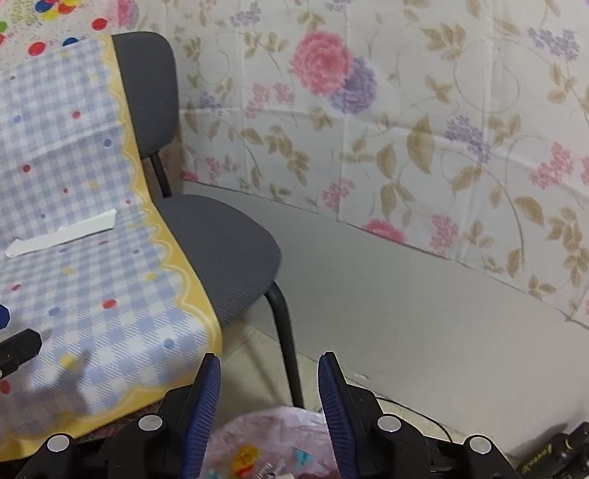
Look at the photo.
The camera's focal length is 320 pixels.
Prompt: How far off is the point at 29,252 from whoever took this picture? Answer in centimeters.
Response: 38.1cm

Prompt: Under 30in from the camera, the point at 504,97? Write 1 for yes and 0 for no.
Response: 1

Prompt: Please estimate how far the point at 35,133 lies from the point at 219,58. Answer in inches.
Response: 14.9in

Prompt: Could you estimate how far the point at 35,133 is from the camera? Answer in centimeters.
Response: 39.2cm

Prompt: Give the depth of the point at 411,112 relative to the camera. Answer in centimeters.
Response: 41.2cm

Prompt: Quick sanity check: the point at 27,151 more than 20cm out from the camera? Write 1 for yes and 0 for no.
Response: 1

